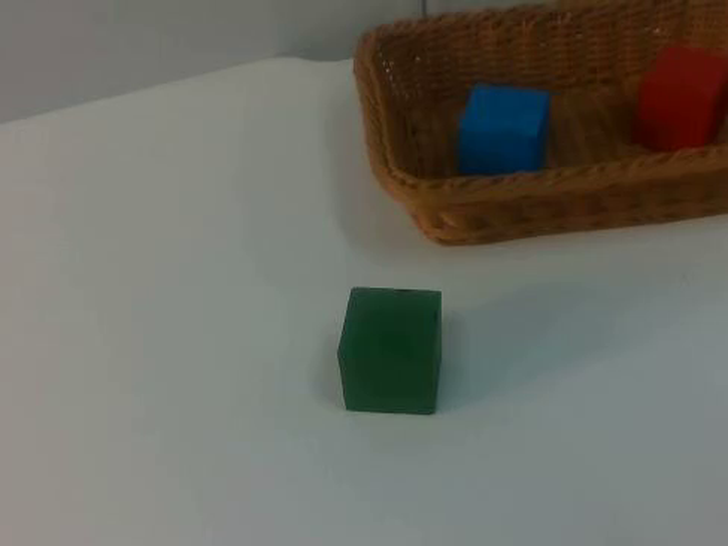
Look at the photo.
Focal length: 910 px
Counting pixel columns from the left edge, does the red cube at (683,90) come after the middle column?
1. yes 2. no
1
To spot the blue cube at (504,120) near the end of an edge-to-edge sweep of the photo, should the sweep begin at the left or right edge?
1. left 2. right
1
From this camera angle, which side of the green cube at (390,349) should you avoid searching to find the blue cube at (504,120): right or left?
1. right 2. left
2
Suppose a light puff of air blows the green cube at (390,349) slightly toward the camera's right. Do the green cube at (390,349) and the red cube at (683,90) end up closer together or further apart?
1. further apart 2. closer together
2
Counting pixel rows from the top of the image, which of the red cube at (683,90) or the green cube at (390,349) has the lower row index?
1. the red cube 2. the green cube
1
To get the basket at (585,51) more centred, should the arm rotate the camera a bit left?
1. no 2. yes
1
